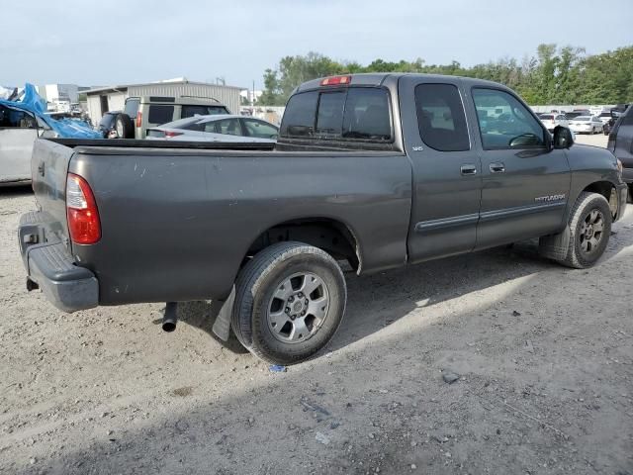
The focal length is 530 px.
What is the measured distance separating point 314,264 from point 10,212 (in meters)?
6.84

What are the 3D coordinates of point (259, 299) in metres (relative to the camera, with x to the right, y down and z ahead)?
(-0.35, 0.38, 3.24)

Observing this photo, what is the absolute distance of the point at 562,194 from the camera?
5078 mm

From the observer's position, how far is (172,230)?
9.41 feet

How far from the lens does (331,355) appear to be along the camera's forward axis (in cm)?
367

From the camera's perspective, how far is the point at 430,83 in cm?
417

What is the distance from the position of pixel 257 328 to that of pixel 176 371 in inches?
25.6

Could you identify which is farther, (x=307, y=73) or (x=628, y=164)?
(x=307, y=73)

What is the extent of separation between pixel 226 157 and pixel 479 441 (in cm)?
205

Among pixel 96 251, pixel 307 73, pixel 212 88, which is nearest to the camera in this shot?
pixel 96 251

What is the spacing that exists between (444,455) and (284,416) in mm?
891

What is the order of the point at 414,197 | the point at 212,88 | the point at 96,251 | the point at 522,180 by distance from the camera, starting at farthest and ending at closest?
the point at 212,88 > the point at 522,180 > the point at 414,197 > the point at 96,251

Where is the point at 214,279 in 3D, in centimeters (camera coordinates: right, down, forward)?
(-61, 25, 312)

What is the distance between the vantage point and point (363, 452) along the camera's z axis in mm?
2648

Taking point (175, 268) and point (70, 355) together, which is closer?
point (175, 268)

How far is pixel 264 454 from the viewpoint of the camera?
2.64 meters

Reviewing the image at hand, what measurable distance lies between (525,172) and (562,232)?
42.3 inches

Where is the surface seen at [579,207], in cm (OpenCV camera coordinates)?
(265, -30, 531)

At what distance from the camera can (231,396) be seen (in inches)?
124

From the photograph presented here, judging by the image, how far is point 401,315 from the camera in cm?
439

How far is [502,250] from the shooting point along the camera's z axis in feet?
20.8

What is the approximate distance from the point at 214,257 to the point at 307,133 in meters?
2.11

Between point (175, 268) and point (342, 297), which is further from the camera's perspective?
point (342, 297)
